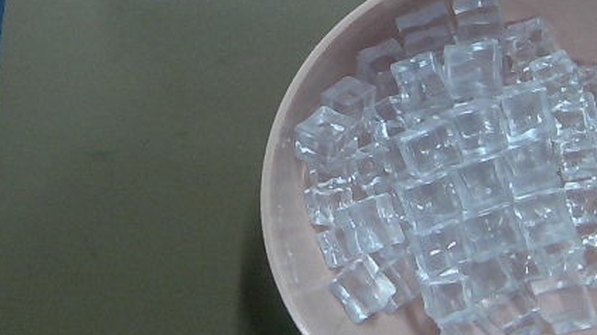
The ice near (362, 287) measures 25 mm across.
